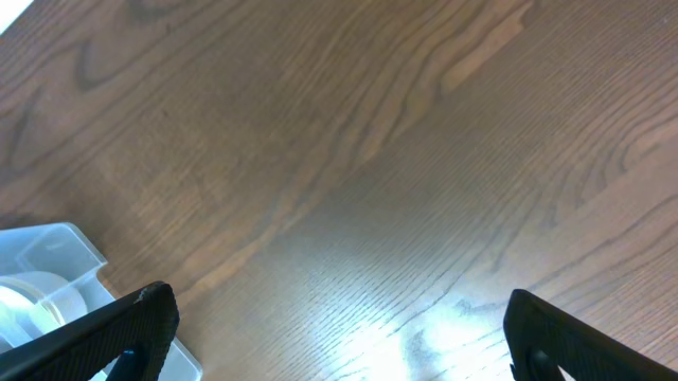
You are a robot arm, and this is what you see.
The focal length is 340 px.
Who's closer to the camera, the spot at column 518, row 327 or the container at column 53, row 249? -> The spot at column 518, row 327
Straight-line distance, the spot at column 494, row 201 to the container at column 53, row 249? -> ~48.0 centimetres
camera to the spot at column 342, row 47 distance pls -> ~34.6 centimetres
depth from camera for the spot at column 438, row 232 -> ~36.3 centimetres
the depth at the spot at column 494, row 201? -> ~35.7 centimetres
What is the depth value of the spot at column 421, row 44? -> ~34.3 centimetres
Say how far the spot at column 421, row 44 is from the spot at column 518, row 327. -> ~31.5 centimetres
What's the depth of the spot at column 428, row 112 in this frame? -> ~35.0 centimetres
